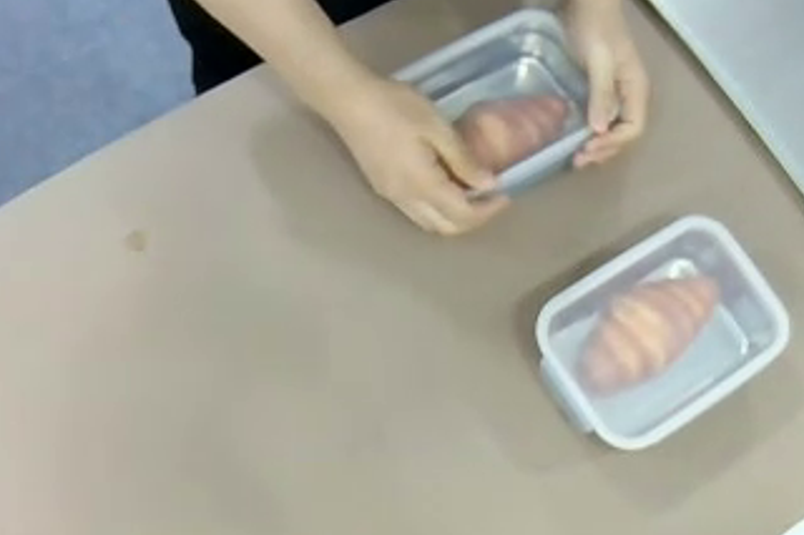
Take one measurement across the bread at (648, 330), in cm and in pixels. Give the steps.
True size ≈ 7.1 cm
Edge pixels: (628, 289), (667, 367)
Size in the image = sqrt((667 - 628)^2 + (367 - 289)^2) = 87 px
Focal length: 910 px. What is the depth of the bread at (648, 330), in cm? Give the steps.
Depth = focal length * true size / size in the image = 910 * 7.1 / 87 = 74.3 cm
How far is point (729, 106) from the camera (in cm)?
79.5
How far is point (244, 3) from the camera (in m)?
0.633
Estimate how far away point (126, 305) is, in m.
0.748
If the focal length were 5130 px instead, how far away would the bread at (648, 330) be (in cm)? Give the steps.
Depth = focal length * true size / size in the image = 5130 * 7.1 / 87 = 418.7 cm
